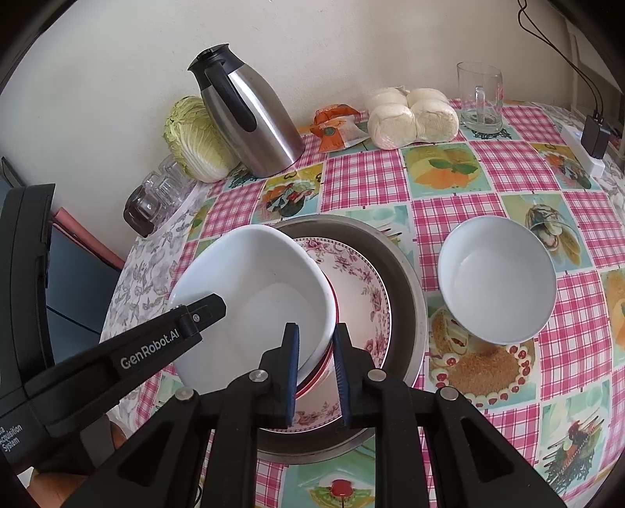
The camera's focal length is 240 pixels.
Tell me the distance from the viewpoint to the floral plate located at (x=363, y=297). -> Somewhere near 20.3 centimetres.
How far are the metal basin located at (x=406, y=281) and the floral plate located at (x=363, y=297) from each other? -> That's roughly 4.3 centimetres.
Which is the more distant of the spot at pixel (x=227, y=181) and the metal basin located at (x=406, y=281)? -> That's the spot at pixel (x=227, y=181).
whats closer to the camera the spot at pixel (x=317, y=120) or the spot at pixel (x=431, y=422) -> Pretty sure it's the spot at pixel (x=431, y=422).
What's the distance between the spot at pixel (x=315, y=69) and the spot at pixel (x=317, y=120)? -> Around 14.6 centimetres, point to point.
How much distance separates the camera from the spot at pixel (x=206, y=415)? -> The depth is 6.2 centimetres.
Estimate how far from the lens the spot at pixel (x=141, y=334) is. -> Estimated at 6.6 centimetres.
